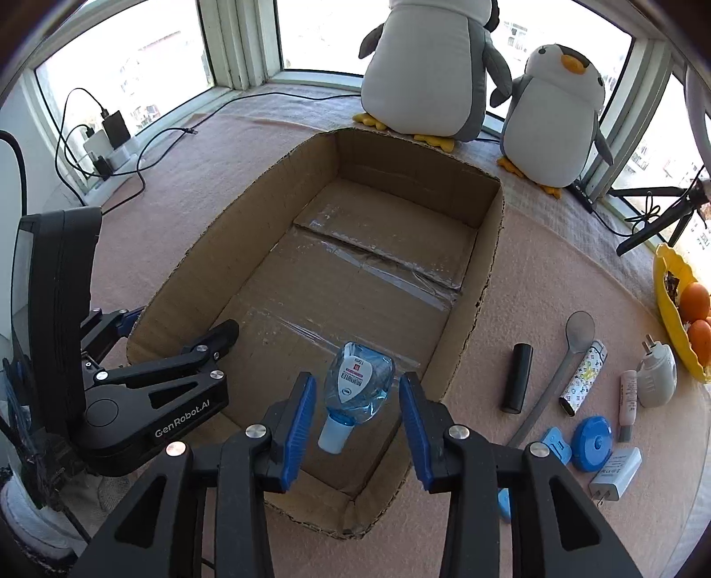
In camera coordinates, the grey spoon at [564, 360] has a depth of 17.8 cm.
From the patterned lighter at [583, 384] to the grey spoon at [564, 360] it is 2.9 cm.
From the black tube at [517, 384] to the open cardboard box at [489, 249] it is 9.6 cm.
The black tube at [517, 384] sits 16.5 cm from the camera.
From the camera's viewpoint, the closer of the open cardboard box at [489, 249] and the point at [378, 142] is the open cardboard box at [489, 249].
